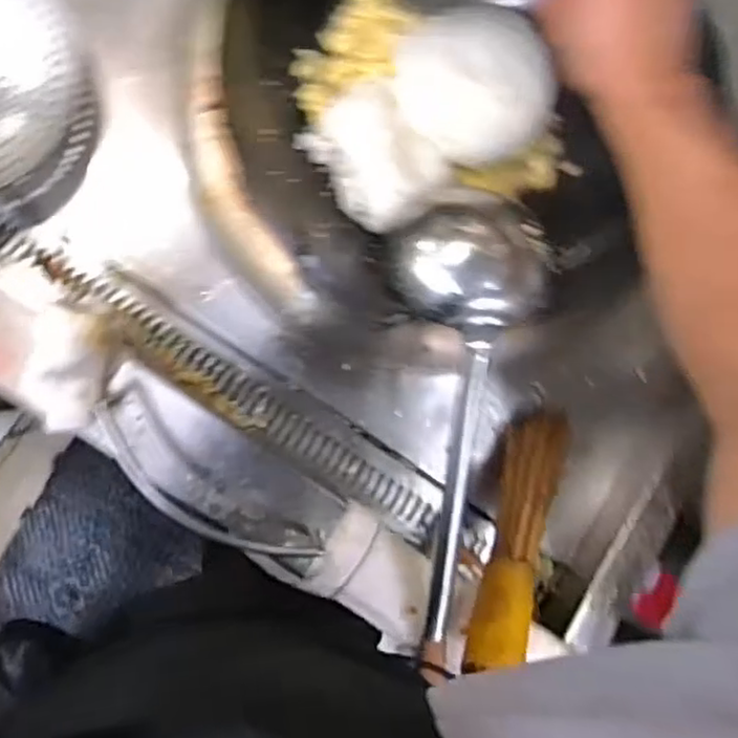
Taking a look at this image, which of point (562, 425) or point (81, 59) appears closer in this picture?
point (81, 59)

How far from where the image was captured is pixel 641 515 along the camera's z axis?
0.792 meters

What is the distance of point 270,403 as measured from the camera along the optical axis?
0.783m

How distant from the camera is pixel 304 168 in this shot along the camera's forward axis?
0.635m

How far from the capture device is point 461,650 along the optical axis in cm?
70.3

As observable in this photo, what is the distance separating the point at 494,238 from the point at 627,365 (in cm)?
31.2

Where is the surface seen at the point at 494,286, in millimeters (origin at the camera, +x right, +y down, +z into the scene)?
(99, -68, 582)

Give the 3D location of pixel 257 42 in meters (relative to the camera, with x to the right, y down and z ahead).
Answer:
(-0.096, -0.283, 0.583)

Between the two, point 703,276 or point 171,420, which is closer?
point 703,276

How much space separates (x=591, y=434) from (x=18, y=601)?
44.22 inches

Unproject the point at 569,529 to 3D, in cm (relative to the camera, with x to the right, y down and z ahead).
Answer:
(22.2, 17.7, 85.5)

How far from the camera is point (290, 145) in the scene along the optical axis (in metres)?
0.628

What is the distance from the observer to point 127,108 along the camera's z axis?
1084 millimetres

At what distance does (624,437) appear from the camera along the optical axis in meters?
0.825

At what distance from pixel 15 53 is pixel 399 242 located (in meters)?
0.439

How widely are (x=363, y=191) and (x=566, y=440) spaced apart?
37.6 cm

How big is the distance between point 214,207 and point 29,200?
0.669ft

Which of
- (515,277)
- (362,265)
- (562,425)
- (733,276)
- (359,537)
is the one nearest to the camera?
(733,276)

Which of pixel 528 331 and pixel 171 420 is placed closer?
pixel 171 420

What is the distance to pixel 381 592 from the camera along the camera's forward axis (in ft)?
2.329

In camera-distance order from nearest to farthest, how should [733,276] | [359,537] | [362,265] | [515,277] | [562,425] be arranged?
[733,276] < [515,277] < [362,265] < [359,537] < [562,425]

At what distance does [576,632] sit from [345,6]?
649 millimetres

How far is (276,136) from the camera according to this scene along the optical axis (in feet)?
2.024
